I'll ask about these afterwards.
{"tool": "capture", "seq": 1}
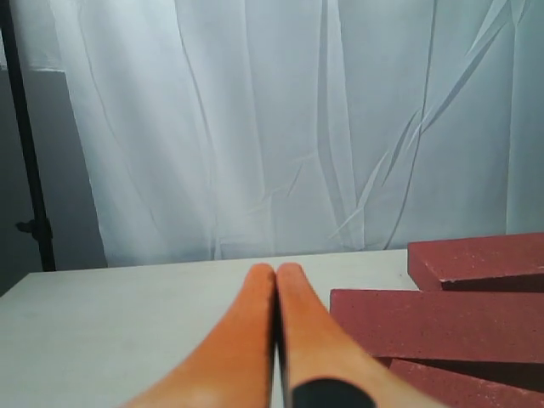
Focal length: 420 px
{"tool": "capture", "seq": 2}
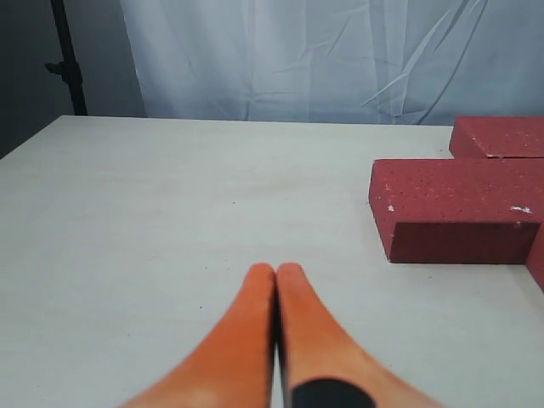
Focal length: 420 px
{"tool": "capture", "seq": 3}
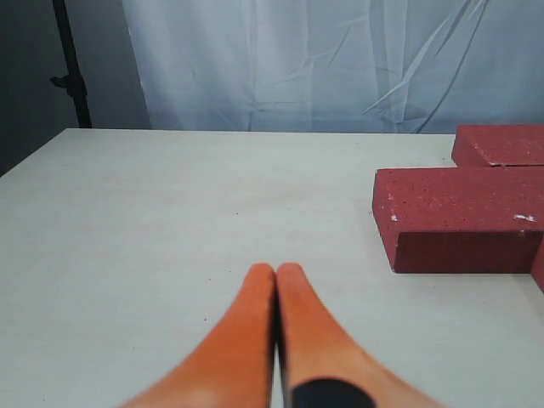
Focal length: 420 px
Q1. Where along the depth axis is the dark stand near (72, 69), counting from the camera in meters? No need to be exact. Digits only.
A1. 0.73

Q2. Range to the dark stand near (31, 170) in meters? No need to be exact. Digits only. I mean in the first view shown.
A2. 0.73

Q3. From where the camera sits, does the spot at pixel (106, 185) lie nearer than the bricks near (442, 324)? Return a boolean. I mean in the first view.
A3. False

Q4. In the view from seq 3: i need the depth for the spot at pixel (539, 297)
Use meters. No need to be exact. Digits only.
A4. 0.36

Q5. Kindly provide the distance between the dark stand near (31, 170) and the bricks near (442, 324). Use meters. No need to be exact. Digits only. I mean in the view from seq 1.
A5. 0.69

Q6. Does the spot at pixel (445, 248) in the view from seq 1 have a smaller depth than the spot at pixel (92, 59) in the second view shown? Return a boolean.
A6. True

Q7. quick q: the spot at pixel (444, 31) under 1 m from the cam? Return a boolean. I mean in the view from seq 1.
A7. True

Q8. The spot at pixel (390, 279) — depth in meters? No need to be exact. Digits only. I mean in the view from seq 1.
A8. 0.63

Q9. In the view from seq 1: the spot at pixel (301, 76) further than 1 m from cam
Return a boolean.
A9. False

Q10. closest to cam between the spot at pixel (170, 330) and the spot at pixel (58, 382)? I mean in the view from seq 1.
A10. spot at pixel (58, 382)

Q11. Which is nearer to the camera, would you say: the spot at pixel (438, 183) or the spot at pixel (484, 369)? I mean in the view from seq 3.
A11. spot at pixel (484, 369)

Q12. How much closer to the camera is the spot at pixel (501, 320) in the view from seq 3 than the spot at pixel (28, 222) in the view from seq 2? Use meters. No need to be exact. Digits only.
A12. 0.12

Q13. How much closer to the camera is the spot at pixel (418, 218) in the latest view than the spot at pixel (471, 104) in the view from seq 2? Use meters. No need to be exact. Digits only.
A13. 0.28

